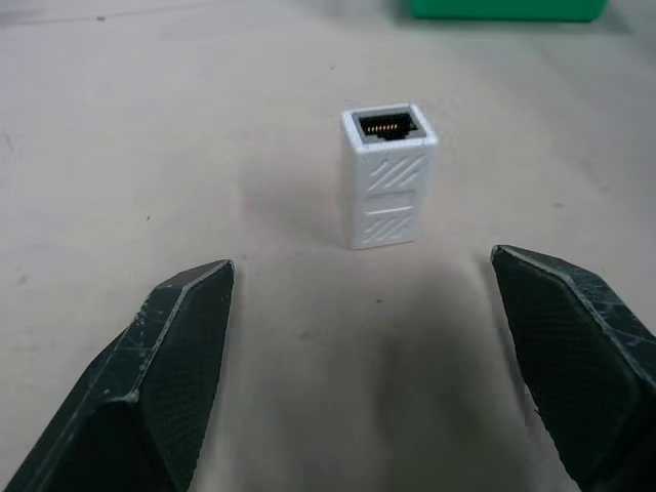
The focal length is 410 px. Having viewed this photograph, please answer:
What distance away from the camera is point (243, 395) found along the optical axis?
88 millimetres

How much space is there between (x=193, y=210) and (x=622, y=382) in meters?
0.111

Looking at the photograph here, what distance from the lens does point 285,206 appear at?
0.124 metres

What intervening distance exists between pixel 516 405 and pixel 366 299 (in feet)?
0.134

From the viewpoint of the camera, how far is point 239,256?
11.2 cm

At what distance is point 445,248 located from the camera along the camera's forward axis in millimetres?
114

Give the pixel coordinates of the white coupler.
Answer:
(387, 174)

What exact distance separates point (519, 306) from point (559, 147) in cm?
8.6

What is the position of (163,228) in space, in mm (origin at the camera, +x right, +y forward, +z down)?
(-49, 119, -6)

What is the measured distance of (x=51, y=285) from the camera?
107 millimetres

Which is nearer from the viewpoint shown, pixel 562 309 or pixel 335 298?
pixel 562 309

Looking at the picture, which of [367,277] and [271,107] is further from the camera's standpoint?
[271,107]

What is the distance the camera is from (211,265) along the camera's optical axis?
0.095 m

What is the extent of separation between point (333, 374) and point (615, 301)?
56 mm

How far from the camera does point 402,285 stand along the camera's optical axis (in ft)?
0.351

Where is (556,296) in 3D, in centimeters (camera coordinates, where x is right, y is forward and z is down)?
(4.1, 7.2, 0.9)

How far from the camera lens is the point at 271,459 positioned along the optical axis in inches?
3.16
